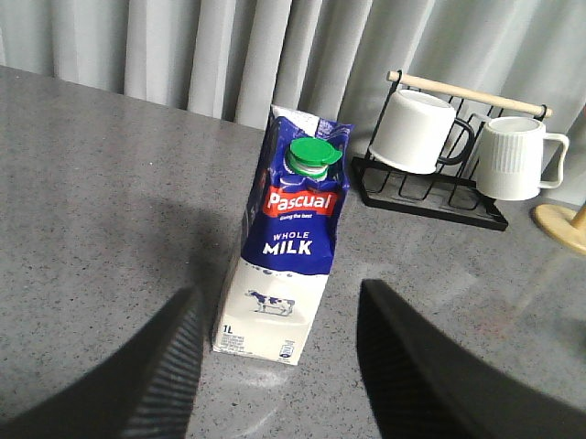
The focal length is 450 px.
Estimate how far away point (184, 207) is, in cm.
53.7
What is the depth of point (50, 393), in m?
0.32
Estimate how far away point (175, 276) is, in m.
0.44
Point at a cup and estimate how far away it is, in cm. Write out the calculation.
Location: (416, 123)
Edges: (382, 118), (469, 154)
Apparent size = √((469 − 382)² + (154 − 118)²) = 94 px
Physical size ≈ 13.0 cm
Distance from the camera = focal length × physical size / apparent size = 450 × 13.0 / 94 = 62.2 cm
